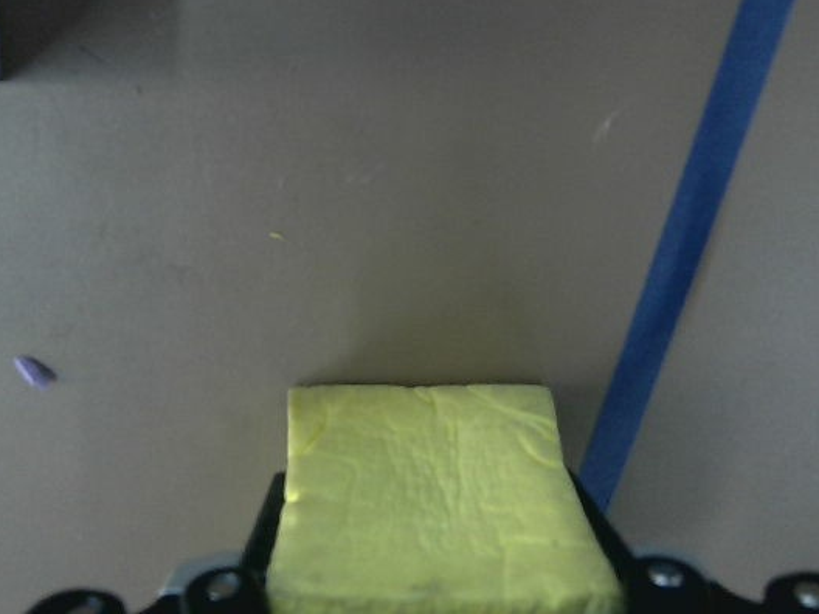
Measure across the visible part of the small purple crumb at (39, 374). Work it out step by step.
Physical size ~ 1.0 cm
Opposite edges: (12, 361), (54, 382)
Apparent size = sqrt((54 - 12)**2 + (382 - 361)**2) = 47 px
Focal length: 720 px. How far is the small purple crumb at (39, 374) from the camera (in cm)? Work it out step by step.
Depth = focal length * physical size / apparent size = 720 * 1.0 / 47 = 15.3 cm
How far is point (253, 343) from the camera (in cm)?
16.2
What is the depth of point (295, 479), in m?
0.134
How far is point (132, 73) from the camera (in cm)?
14.3
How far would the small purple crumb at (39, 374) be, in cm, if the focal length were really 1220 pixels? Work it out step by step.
Depth = focal length * physical size / apparent size = 1220 * 1.0 / 47 = 26.0 cm
